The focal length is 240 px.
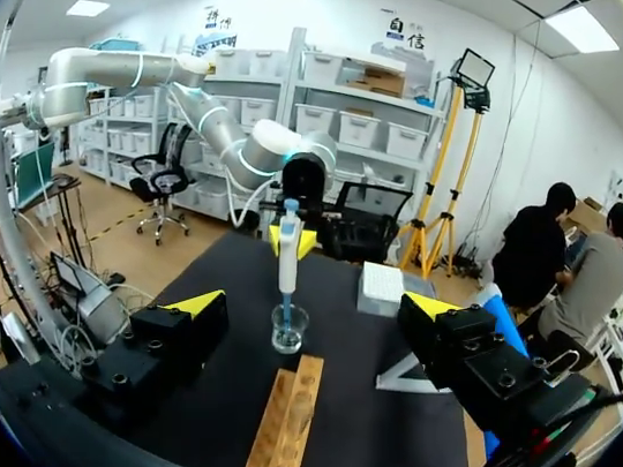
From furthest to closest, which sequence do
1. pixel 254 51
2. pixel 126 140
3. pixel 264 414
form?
pixel 126 140 → pixel 254 51 → pixel 264 414

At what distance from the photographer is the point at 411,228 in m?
1.741

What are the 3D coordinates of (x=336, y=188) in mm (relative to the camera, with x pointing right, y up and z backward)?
(183, 332, -1775)

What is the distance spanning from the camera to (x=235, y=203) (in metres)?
2.090

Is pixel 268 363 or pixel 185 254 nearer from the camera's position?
pixel 268 363

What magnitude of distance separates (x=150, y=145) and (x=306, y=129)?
1.701 m

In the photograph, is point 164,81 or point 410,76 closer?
point 164,81

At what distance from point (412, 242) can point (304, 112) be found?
128.4 centimetres

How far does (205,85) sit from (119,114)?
48.01 inches

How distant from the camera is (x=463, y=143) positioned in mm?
1819

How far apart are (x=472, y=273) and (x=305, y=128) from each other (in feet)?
7.131

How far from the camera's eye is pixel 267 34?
5.770ft

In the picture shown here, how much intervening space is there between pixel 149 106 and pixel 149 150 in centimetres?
46.9

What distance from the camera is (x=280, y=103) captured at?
159.5 cm

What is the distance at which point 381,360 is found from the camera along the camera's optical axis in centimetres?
43.9

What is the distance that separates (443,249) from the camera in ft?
7.575

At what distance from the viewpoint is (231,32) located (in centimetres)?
179.7

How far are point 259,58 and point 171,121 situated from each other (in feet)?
3.425

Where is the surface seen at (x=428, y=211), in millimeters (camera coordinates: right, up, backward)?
(1138, 195, -2171)

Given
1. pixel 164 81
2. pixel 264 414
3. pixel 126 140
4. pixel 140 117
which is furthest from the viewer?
pixel 126 140

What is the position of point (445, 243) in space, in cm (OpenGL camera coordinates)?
(139.9, -13.5, -227.3)

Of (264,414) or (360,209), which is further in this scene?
(360,209)

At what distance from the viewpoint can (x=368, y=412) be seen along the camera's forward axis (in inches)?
13.06
